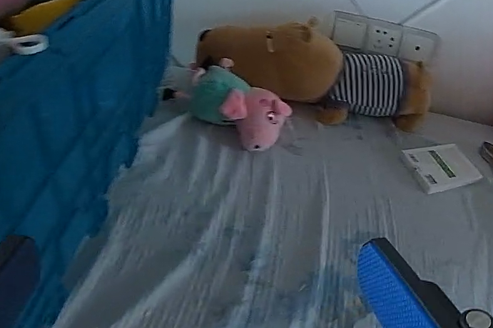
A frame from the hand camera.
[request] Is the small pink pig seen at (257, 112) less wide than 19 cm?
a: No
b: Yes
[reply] b: Yes
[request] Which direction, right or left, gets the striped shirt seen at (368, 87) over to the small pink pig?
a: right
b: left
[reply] b: left
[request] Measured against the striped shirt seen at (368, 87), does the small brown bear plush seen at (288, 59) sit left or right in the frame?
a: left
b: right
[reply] a: left
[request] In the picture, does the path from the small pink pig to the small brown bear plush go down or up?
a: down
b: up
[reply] b: up
